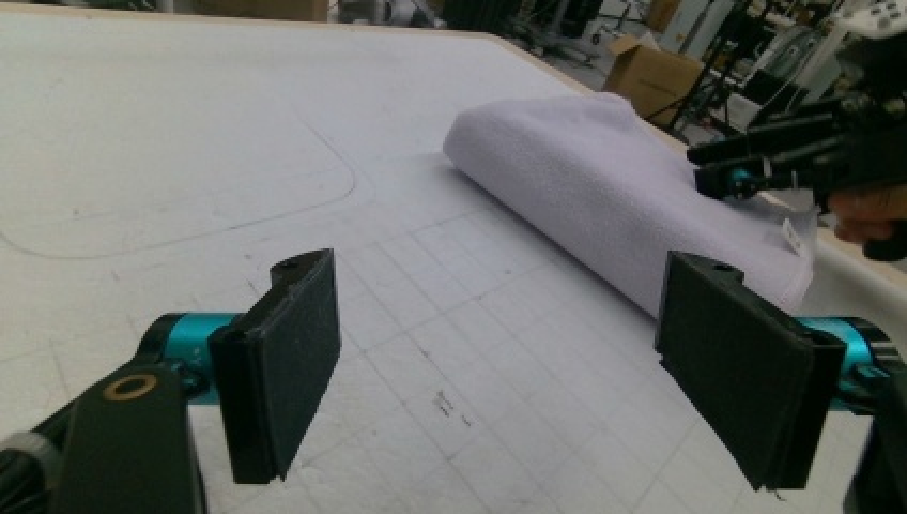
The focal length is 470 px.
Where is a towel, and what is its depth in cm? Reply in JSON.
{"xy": [565, 155], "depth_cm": 24.2}
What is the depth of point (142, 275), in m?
0.163
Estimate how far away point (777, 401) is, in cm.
6.7
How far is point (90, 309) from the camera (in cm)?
14.8
